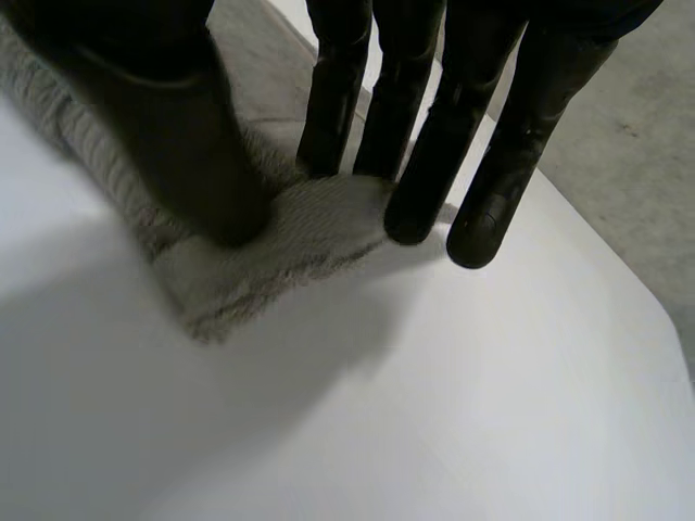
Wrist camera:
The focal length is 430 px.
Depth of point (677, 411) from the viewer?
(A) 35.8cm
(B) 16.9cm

A

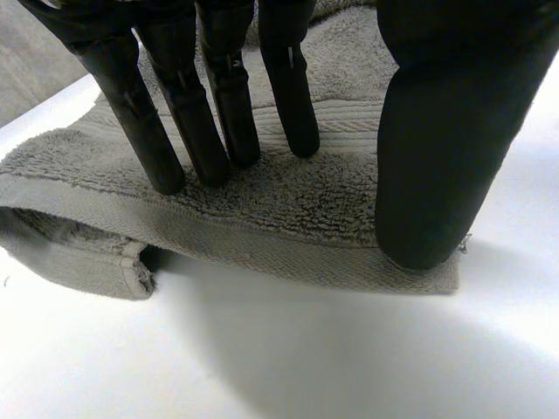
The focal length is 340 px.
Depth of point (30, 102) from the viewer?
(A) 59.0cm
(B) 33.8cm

A

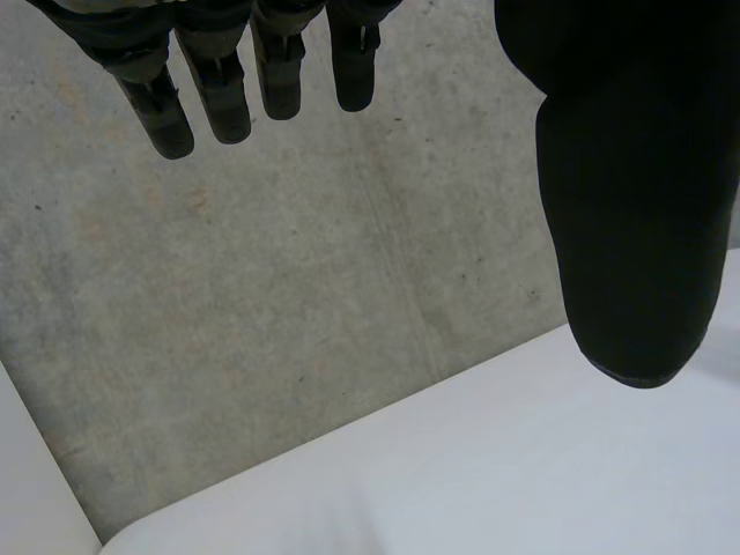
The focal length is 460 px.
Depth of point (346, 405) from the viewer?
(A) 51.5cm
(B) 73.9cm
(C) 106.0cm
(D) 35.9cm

B

